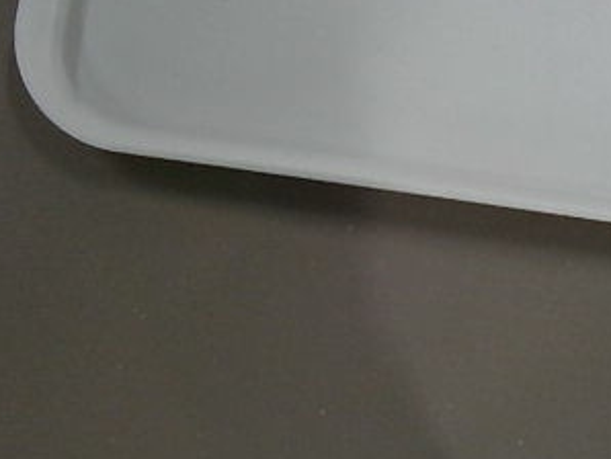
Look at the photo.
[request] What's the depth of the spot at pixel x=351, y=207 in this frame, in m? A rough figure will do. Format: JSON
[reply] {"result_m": 0.27}
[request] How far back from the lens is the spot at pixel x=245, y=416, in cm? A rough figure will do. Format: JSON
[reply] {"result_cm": 27}
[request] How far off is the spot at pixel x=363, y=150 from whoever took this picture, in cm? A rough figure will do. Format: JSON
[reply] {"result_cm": 28}
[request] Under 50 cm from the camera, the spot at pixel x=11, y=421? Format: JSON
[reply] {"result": true}
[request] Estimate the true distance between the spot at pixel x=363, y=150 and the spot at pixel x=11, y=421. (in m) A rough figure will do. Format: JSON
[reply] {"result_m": 0.13}
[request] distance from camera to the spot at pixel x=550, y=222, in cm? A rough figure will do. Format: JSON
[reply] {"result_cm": 27}
